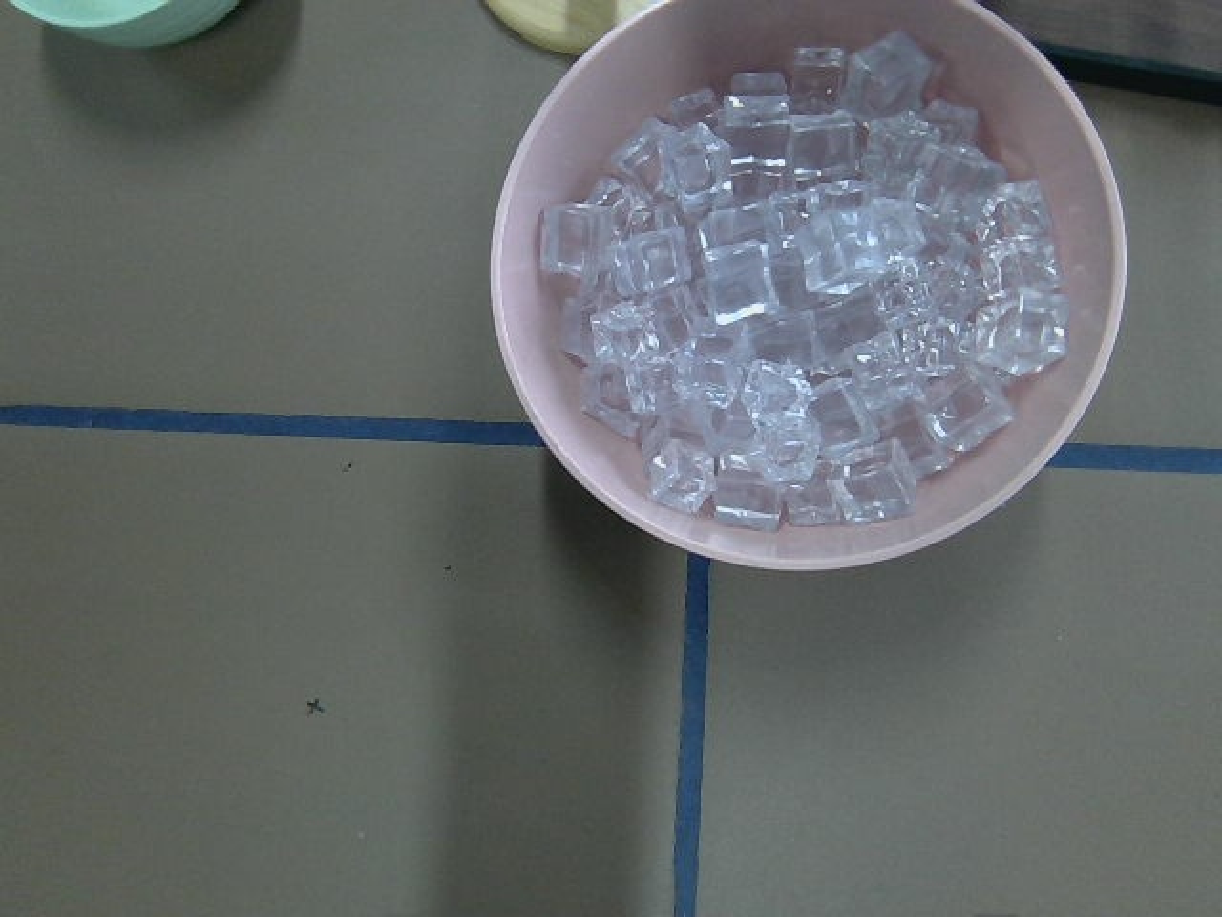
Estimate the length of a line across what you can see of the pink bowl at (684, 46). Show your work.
True span ≈ 20.5 cm
Opposite edges: (491, 284), (1123, 284)
Span in the image = 1123 - 491 = 632 px
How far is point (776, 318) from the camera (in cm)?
31.9
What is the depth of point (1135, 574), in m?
0.36
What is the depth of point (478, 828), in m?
0.38
